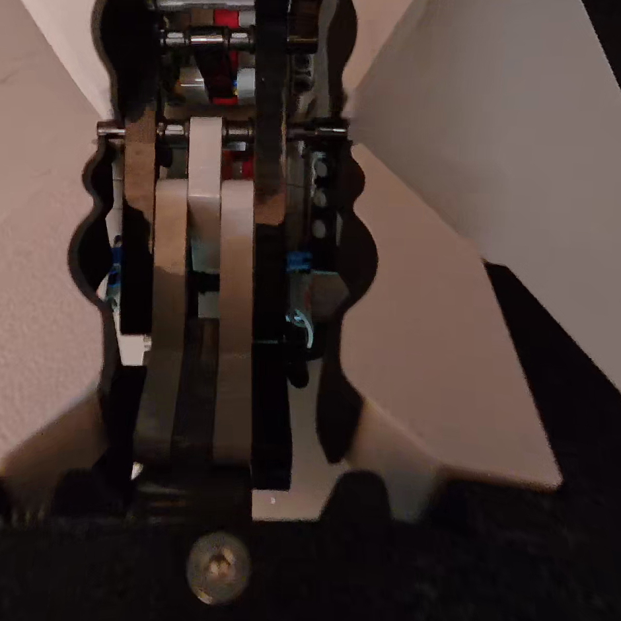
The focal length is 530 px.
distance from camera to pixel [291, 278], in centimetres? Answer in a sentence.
It's about 14.7cm away.
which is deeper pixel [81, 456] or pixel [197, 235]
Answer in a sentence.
It's pixel [197, 235].
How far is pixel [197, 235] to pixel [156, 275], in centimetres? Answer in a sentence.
The distance is about 1.5cm.
